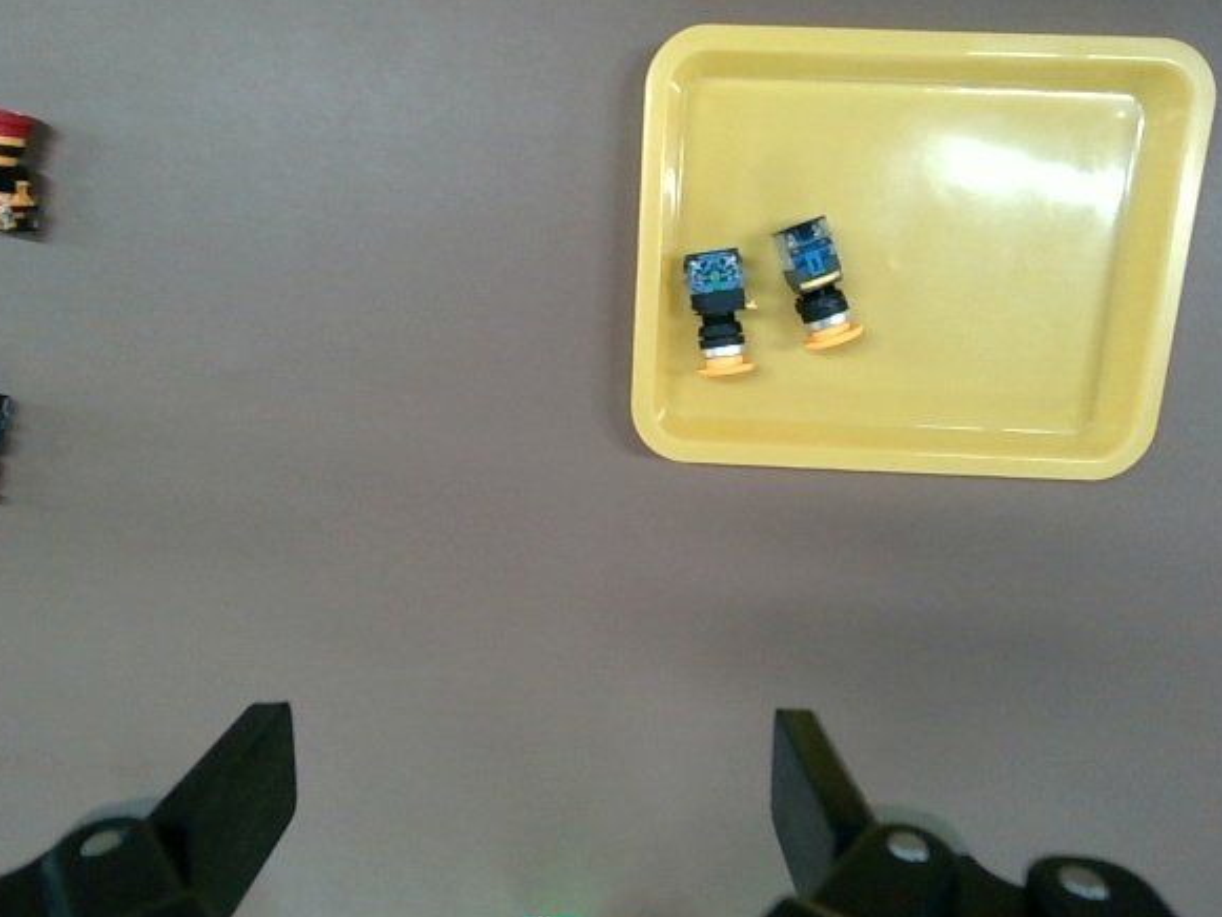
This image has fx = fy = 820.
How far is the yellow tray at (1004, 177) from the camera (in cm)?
49.9
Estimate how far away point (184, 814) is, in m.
0.113
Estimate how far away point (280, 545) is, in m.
0.580
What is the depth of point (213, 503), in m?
0.576
